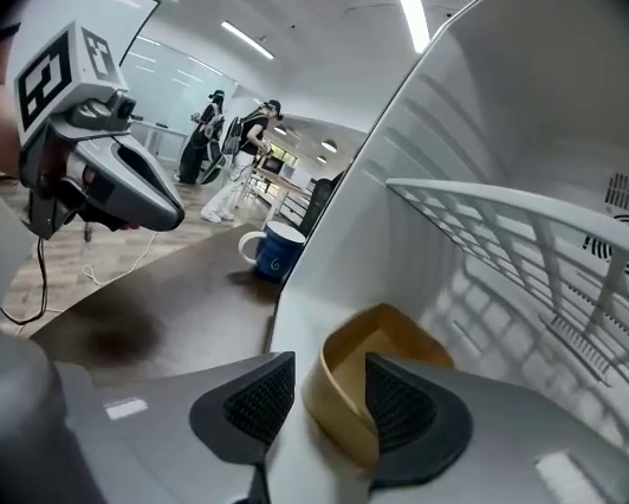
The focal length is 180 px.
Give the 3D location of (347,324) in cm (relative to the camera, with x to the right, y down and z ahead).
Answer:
(2.8, 6.5, 14.9)

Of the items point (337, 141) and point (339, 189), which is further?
point (337, 141)

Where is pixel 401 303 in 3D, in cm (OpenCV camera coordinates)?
(12.0, 7.2, 22.5)

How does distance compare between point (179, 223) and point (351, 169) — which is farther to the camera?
point (351, 169)

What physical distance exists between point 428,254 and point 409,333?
0.339ft

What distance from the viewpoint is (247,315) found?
0.742 ft

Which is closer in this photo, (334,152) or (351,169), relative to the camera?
(351,169)

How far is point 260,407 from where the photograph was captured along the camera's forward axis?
65 millimetres

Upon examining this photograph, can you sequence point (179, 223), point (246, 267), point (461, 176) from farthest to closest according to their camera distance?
point (246, 267) > point (461, 176) > point (179, 223)

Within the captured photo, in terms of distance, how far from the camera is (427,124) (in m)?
0.147

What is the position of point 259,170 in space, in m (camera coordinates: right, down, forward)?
(-0.763, -1.112, 2.318)

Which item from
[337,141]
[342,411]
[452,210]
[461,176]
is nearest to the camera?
[342,411]

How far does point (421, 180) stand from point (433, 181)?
14mm

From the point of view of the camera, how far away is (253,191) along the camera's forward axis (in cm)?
407.2

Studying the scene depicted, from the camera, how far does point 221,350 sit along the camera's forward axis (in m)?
0.164

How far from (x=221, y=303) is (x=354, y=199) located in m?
0.210

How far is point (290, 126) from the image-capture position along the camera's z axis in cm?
400.9

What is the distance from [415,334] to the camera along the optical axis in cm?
19.3

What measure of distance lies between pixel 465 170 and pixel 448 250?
4.04 inches

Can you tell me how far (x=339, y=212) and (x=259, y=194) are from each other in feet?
14.263

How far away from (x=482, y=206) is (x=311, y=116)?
392.0 cm

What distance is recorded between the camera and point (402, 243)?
19.5cm

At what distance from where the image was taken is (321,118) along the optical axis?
2892 mm
